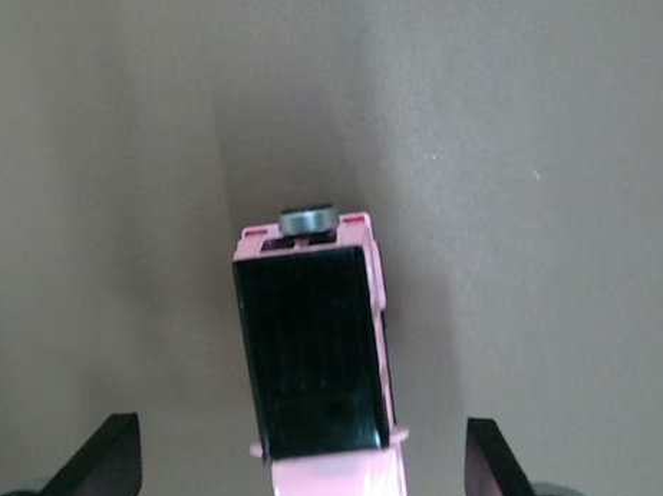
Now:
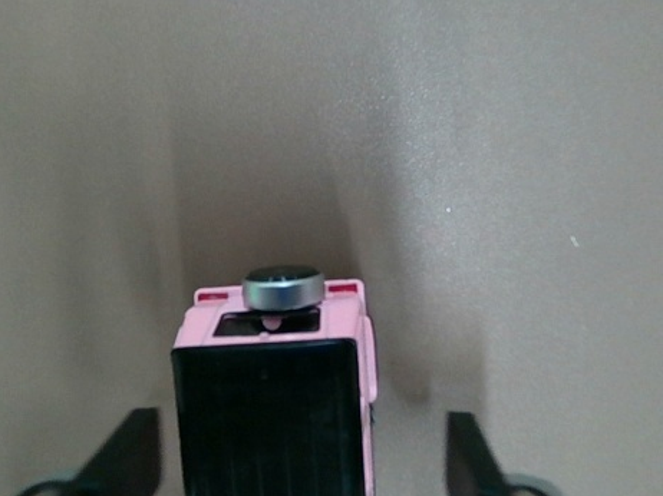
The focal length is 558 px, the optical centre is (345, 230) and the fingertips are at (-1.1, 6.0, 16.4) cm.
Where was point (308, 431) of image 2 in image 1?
[333, 314]
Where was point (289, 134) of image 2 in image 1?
[304, 106]
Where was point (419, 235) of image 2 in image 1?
[412, 179]
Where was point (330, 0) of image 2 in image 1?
out of view
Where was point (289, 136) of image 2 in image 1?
[305, 108]
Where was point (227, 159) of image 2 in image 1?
[258, 130]
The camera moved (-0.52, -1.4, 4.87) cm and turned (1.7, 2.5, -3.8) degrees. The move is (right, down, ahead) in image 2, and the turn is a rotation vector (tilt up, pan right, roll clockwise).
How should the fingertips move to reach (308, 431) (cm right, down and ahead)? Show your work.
Same point in image 1: (333, 314)
Lens distortion: small
Without the rotation = (333, 314) rotated by (-1.7, -2.5, 3.8) degrees = (302, 329)
Shift in y = 329 - 431 = -102 px
Pixels from centre = 329 - 230 = 99 px
Depth = (focal length * move down - pixels from centre * move ahead) / shift = (558 * (-1.4) - 99 * 4.87) / (-102) = (-781.2 - 482.13) / (-102) = -1263.33 / (-102) = 12.4 cm
Right of the camera = (x - centre x) * depth / focal length = (308 - 345) * 12.4 / 558 = -0.8 cm
Down from the camera = (y - centre y) * depth / focal length = (431 - 230) * 12.4 / 558 = 4.5 cm
From the fingertips = (right, down, depth) - fingertips = (-0.8, 4.5, 12.4) - (-1.1, 6.0, 16.4) = (0.3, -1.5, -4.0) cm
Between the fingers? no
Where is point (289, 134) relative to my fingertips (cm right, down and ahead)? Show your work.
Same point in image 1: (304, 106)
Lens distortion: small
Without the rotation = (304, 106) rotated by (-1.7, -2.5, 3.8) degrees = (288, 120)
Shift in y = 120 - 134 = -14 px
Pixels from centre = 120 - 230 = -110 px
Depth = (focal length * move down - pixels from centre * move ahead) / shift = (558 * (-1.4) - (-110) * 4.87) / (-14) = (-781.2 - (-535.7)) / (-14) = -245.5 / (-14) = 17.5 cm
Right of the camera = (x - centre x) * depth / focal length = (289 - 345) * 17.5 / 558 = -1.8 cm
Down from the camera = (y - centre y) * depth / focal length = (134 - 230) * 17.5 / 558 = -3.0 cm
From the fingertips = (right, down, depth) - fingertips = (-1.8, -3.0, 17.5) - (-1.1, 6.0, 16.4) = (-0.7, -9.0, 1.1) cm
Between the fingers? no
